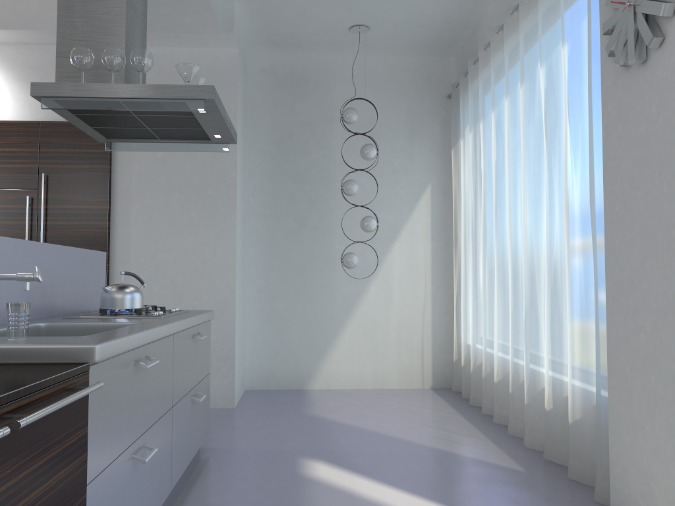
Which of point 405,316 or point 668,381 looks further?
point 405,316

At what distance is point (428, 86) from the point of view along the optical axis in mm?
6223

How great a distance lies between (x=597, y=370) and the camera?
2915 mm

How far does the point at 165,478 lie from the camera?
8.83ft

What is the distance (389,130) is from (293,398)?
2916 mm

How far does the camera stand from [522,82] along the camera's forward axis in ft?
13.0

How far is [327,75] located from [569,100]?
11.1 ft

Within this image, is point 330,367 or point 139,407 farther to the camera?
point 330,367

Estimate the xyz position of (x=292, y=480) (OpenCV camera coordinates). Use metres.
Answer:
(-0.25, 1.26, 3.24)

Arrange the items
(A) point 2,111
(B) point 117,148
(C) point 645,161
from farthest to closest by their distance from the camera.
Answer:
(A) point 2,111 → (B) point 117,148 → (C) point 645,161

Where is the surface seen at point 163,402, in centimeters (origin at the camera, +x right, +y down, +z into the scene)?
(-79, 68, 265)

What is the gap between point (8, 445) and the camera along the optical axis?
1.28 metres

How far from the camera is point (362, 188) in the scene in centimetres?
613

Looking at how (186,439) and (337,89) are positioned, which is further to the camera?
(337,89)

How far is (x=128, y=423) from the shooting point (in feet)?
7.01

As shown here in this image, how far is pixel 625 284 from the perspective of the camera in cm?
260

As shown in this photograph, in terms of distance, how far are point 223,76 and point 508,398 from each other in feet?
11.9

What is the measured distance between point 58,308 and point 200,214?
6.94 ft

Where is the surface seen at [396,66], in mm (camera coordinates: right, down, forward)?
(627, -1987, 6215)

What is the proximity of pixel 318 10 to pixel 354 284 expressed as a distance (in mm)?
2659

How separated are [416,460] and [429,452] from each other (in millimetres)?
198

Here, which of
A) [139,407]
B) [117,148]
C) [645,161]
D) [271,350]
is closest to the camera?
[139,407]

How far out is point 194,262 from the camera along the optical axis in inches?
203
